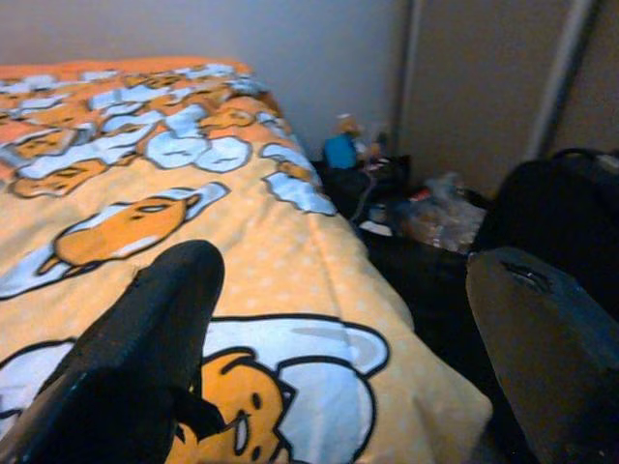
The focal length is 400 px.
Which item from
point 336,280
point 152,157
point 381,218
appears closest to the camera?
point 336,280

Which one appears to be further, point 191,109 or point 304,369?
point 191,109

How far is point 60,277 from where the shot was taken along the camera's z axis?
38.0 cm

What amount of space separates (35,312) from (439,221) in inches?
32.77

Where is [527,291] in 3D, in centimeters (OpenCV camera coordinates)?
(4.2, 1.2, 7.5)

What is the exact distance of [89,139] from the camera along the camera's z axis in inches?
26.96

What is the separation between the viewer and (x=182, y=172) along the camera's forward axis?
56.0 cm

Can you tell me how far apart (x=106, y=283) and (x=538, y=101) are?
37.23 inches

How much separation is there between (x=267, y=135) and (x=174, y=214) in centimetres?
29.2

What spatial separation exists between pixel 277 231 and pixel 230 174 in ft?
0.51

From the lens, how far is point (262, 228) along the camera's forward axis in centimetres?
45.0

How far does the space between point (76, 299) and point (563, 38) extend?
98.2cm

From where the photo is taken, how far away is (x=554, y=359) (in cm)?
6.9

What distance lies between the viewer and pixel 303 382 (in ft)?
1.03

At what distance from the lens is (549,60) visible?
0.85 metres

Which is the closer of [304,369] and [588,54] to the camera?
[304,369]

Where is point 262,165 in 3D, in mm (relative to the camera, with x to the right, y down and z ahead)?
(-73, -97, 586)

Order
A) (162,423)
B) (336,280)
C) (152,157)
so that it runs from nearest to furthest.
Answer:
(162,423) → (336,280) → (152,157)

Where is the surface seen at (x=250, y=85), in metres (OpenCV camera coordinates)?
(-0.150, -0.360, 0.971)

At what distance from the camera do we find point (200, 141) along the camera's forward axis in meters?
0.66

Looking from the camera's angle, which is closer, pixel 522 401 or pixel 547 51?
pixel 522 401

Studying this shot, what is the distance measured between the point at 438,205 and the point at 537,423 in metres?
0.96

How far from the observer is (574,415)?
0.06 metres
